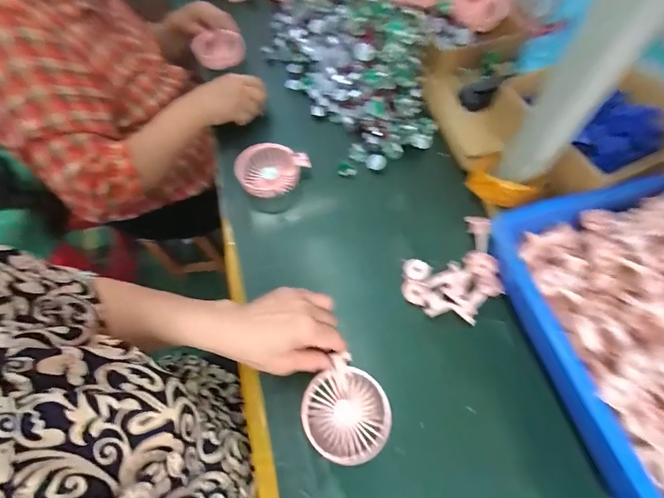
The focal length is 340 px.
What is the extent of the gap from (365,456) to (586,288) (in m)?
0.31

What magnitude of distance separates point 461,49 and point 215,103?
41.6 centimetres

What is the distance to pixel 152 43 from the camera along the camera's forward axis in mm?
716

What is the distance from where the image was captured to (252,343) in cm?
33.5

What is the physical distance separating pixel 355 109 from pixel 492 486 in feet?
1.77

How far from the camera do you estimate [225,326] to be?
333 mm

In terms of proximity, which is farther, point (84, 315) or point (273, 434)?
point (273, 434)

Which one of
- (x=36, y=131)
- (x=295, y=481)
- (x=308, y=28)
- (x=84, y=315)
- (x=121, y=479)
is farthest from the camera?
(x=308, y=28)

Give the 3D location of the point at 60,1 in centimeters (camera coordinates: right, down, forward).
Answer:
(-41.1, -37.5, 51.9)

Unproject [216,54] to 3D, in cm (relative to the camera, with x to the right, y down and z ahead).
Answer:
(-23.1, -39.0, 68.6)

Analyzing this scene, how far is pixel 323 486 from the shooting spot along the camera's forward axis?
0.36 m

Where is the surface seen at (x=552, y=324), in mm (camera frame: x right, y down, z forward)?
(246, 85, 382)

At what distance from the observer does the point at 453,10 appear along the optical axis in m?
0.61

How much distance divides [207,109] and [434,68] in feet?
1.30

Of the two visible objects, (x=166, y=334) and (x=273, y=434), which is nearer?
(x=166, y=334)

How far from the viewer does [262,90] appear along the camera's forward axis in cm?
56.4

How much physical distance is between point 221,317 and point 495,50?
0.61 m

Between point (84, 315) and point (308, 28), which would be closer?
point (84, 315)

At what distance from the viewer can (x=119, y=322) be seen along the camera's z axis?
1.134 feet

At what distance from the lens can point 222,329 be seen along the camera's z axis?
33.3 centimetres

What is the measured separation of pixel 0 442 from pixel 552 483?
45.2cm

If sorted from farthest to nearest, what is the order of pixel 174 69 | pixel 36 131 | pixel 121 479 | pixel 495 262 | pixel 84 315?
pixel 174 69 → pixel 36 131 → pixel 495 262 → pixel 84 315 → pixel 121 479

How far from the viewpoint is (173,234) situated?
824 mm
